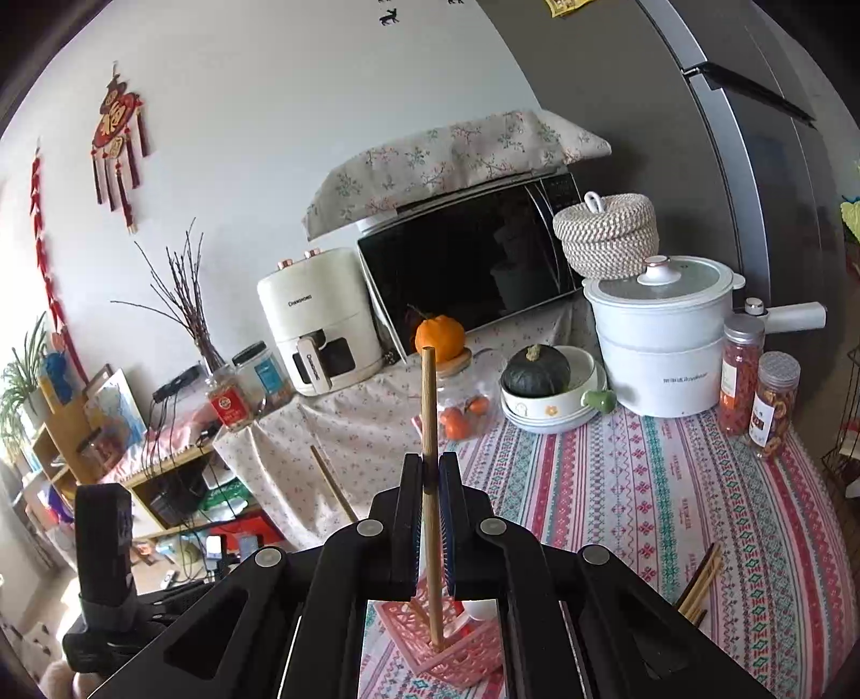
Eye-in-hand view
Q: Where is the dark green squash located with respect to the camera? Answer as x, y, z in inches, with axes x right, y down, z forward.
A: (5.9, -0.4, 17.6)
